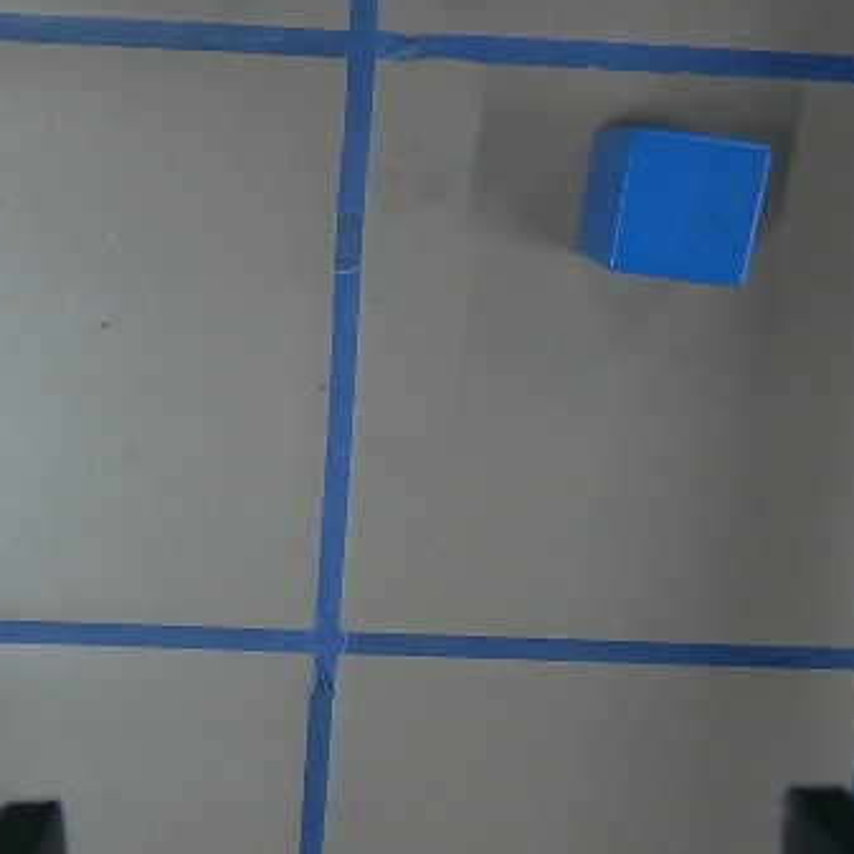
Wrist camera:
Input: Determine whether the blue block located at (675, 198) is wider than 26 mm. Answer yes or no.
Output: Yes.
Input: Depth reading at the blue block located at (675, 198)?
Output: The camera is 405 mm from the blue block located at (675, 198).
